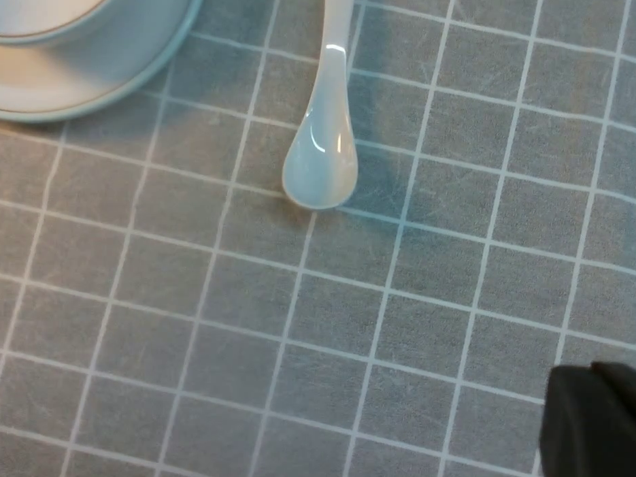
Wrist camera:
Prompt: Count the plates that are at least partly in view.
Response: One

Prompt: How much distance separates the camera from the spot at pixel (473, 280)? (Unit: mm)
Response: Around 336 mm

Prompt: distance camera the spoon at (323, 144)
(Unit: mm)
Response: Around 339 mm

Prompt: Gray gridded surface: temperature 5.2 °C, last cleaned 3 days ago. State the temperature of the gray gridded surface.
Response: 5.2 °C

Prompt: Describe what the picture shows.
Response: A pale, glossy spoon lies on a gray surface with a white grid pattern, with part of a plate holding another round dish at the top left and a dark object at the bottom right edge.

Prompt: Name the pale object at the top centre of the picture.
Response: A spoon

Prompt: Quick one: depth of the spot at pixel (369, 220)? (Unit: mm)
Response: Around 344 mm

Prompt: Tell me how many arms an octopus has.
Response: Eight

